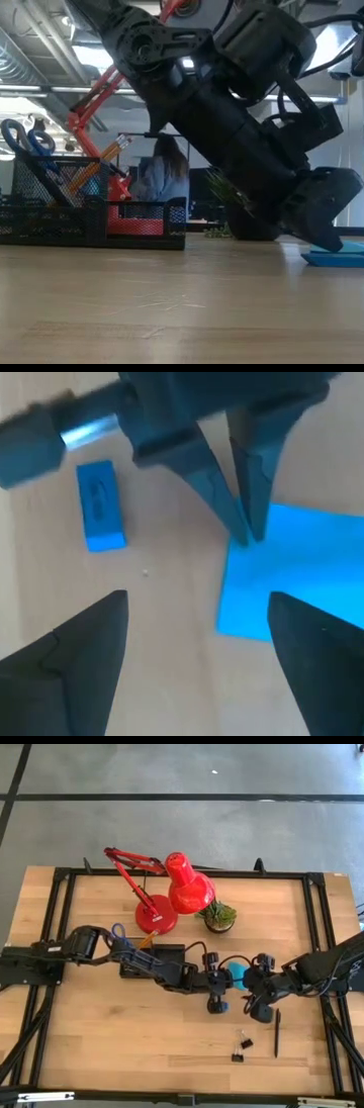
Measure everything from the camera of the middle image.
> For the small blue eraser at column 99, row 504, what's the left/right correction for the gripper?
Left by 5.1 centimetres
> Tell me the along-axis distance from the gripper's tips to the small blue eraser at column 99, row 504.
7.9 centimetres
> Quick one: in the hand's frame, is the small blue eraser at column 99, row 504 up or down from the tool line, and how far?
Up by 1.8 centimetres
